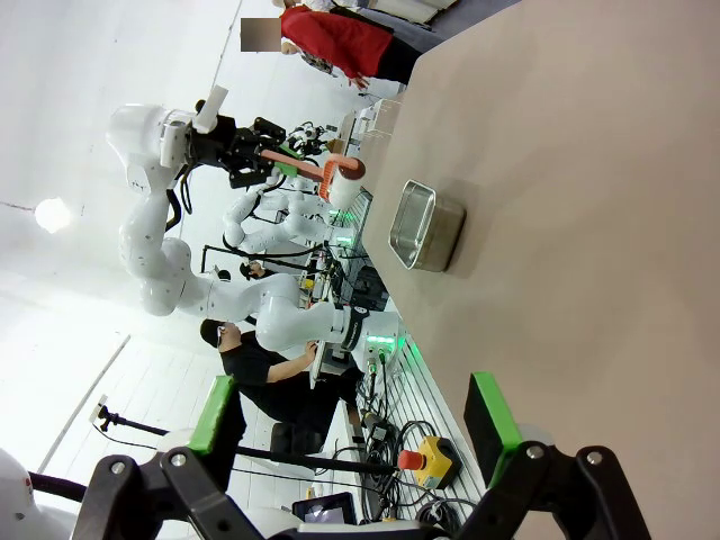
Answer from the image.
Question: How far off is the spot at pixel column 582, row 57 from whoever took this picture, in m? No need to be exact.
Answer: 0.37 m.

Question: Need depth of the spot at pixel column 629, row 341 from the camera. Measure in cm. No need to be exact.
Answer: 26 cm.

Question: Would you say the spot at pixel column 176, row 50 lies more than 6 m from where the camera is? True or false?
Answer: False.

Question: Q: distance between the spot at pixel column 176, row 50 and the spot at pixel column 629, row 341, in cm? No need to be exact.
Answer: 465 cm.

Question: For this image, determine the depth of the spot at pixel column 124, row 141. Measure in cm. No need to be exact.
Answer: 59 cm.

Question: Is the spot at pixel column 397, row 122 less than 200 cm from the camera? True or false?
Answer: True.

